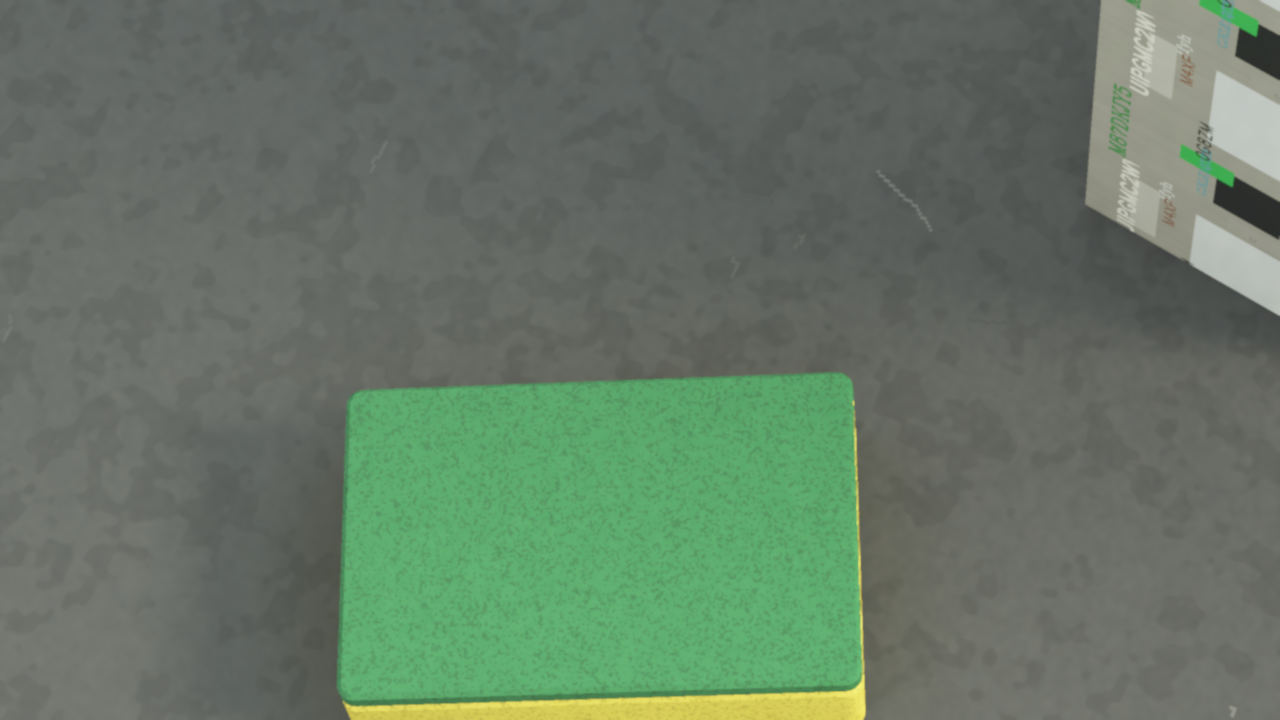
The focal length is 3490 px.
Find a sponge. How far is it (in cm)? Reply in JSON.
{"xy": [603, 551], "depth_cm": 74.1}
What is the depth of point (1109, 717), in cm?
74.8
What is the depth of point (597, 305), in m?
0.799
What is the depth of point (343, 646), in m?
0.737
